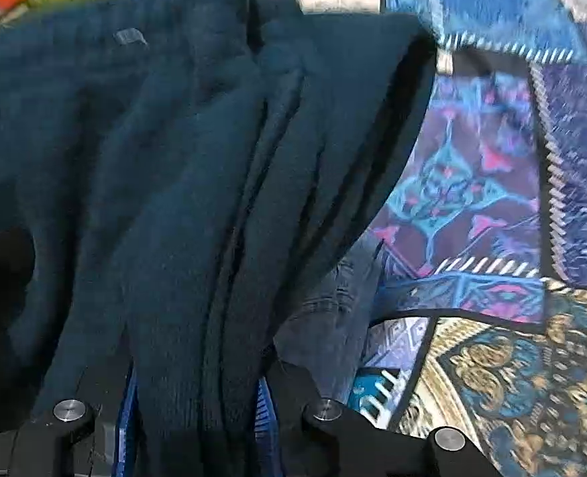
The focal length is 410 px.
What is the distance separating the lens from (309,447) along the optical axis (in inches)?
2.93

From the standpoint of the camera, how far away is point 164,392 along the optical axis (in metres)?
0.083

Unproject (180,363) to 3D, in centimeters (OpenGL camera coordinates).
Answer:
(-2.4, -2.8, -8.6)

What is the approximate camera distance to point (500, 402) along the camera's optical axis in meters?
0.182

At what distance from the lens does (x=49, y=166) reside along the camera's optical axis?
0.128m

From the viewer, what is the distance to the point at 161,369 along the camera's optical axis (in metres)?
0.084

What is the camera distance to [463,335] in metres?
0.209

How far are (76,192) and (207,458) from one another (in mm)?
101

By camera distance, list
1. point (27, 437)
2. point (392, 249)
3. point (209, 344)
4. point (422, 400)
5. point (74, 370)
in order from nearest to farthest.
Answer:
point (27, 437) < point (209, 344) < point (74, 370) < point (422, 400) < point (392, 249)

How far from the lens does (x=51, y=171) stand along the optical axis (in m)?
0.128

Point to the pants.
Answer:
[177, 163]

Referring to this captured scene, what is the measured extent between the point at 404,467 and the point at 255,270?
0.055 m

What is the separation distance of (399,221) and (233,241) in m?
0.241

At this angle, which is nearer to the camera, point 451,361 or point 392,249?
point 451,361

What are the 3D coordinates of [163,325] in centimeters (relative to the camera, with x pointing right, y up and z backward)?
(-2.8, -2.0, -8.8)

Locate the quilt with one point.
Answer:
(573,203)

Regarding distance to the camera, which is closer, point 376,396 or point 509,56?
point 376,396

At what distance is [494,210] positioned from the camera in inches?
11.16

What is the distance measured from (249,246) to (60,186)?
0.083 meters
